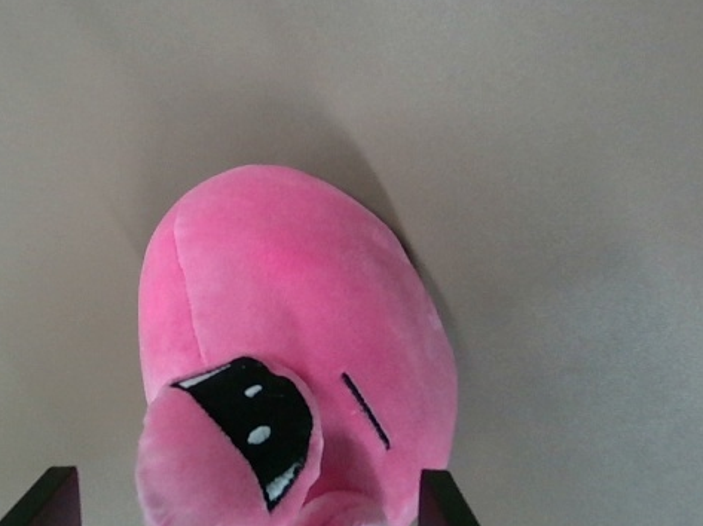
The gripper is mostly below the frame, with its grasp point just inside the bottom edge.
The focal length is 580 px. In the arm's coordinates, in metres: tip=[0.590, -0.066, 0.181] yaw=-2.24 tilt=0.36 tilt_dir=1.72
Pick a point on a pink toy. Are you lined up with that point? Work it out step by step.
Pink toy: pixel (299, 370)
Where the gripper would land: (249, 501)
Gap right in the picture ~ 0.003 m
Gap up in the picture ~ 0.015 m
Picture right, in the arm's axes = (cos(yaw), sin(yaw)) = (cos(-2.24), sin(-2.24)) = (-0.620, -0.784)
Picture up, in the arm's axes = (-sin(yaw), cos(yaw)) = (0.784, -0.620)
Move = gap right * picture right + gap up * picture up = 0.003 * (-0.620, -0.784) + 0.015 * (0.784, -0.620) = (0.010, -0.012) m
Target = tip + move = (0.590, -0.066) + (0.010, -0.012) = (0.600, -0.078) m
Distance to move = sqrt(0.010**2 + (-0.012)**2) = 0.016 m
Lined up (within 0.02 m)? 0.016 < 0.02, so yes
